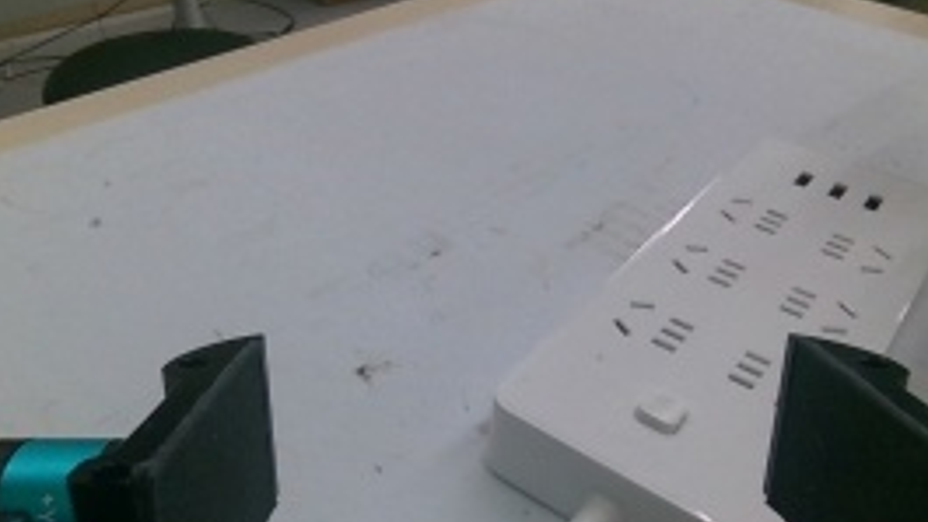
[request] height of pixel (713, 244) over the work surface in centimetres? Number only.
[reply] 3.0
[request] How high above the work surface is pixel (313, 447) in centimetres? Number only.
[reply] 0.0
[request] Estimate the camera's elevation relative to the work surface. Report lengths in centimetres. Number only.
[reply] 18.4
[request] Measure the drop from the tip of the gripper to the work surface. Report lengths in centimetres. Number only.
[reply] 10.0
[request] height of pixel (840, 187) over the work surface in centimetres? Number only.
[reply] 2.9
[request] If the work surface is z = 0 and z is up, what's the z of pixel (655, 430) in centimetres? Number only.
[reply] 3.0
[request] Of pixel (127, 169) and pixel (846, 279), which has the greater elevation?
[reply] pixel (846, 279)
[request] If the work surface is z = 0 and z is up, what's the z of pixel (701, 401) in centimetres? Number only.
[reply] 3.0
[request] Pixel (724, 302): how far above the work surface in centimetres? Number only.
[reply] 3.0
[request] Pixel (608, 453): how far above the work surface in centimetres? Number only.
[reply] 3.0
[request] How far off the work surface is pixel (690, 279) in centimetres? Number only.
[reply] 3.0
